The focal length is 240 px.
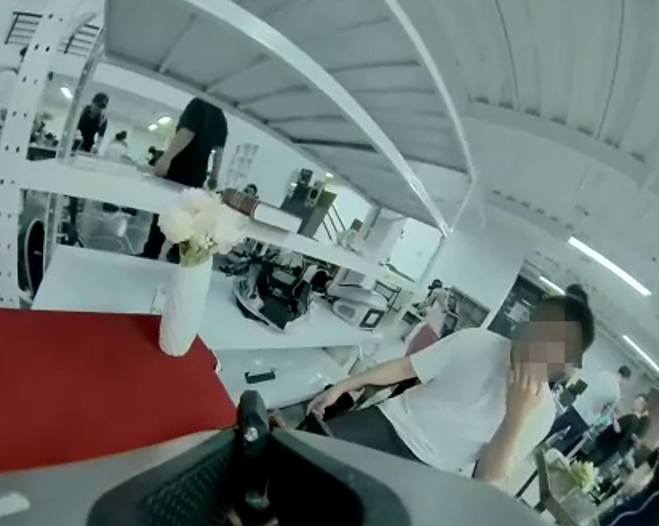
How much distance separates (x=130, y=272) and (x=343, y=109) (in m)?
0.914

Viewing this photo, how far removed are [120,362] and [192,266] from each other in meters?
0.210

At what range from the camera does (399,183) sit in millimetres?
1163

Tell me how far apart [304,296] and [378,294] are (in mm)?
651

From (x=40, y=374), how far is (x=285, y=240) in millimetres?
638

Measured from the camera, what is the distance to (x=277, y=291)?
1218 millimetres

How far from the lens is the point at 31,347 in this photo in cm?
17.7

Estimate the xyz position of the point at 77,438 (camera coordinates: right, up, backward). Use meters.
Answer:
(-0.283, -0.200, -0.133)

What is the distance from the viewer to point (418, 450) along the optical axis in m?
0.699

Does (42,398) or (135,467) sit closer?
(135,467)

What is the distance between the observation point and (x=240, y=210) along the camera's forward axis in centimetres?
60.4

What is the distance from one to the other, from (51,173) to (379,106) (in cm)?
151.4

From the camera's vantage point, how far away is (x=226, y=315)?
83.1 centimetres

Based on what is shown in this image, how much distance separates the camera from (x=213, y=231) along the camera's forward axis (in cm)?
31.8

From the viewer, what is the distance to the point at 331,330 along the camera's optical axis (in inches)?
50.72

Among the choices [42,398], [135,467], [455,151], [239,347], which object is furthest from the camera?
[455,151]

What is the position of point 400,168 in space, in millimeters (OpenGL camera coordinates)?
(284, 367, -977)

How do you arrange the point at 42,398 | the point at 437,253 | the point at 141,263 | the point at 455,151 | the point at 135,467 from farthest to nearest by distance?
the point at 437,253
the point at 455,151
the point at 141,263
the point at 42,398
the point at 135,467

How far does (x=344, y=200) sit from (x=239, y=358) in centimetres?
423.4

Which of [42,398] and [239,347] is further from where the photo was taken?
[239,347]

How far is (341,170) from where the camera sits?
1.455m

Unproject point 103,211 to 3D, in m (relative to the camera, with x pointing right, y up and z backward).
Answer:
(-2.864, 0.844, -2.332)

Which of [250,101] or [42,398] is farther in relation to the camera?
[250,101]
